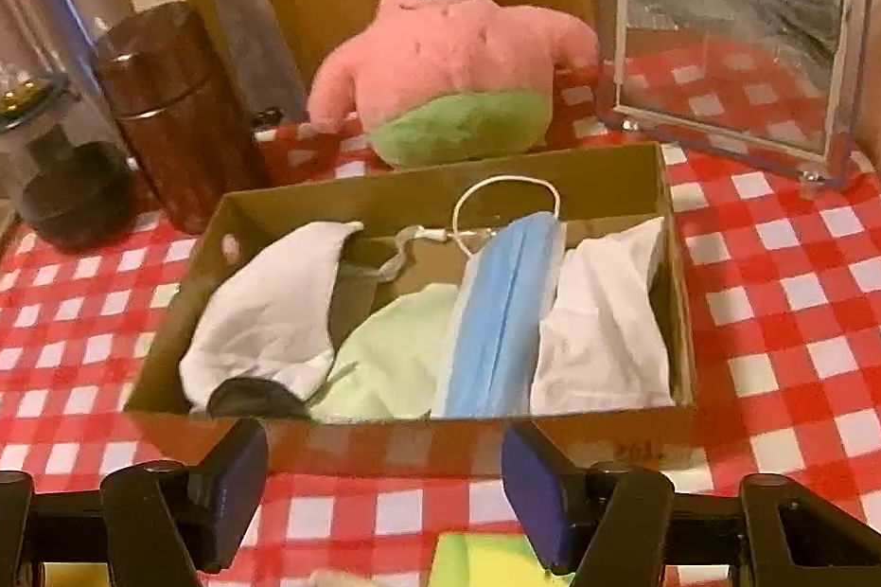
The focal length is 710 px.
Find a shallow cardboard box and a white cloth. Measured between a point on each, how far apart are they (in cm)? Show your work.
Shallow cardboard box: at (614, 186), depth ≈ 44.6 cm
White cloth: at (262, 322), depth ≈ 41.4 cm
Offset across the image ≈ 23.9 cm
Depth offset = 44.6 - 41.4 = 3.2 cm
Distance = sqrt(offset across the image^2 + depth offset^2) = sqrt(23.9^2 + 3.2^2) = 24.1 cm
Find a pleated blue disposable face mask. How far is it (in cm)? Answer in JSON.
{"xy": [509, 279], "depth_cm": 40.1}
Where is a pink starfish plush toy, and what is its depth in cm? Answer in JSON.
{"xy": [451, 74], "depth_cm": 47.4}
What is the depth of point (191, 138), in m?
0.548
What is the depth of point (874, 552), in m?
0.063
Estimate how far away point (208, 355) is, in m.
0.400
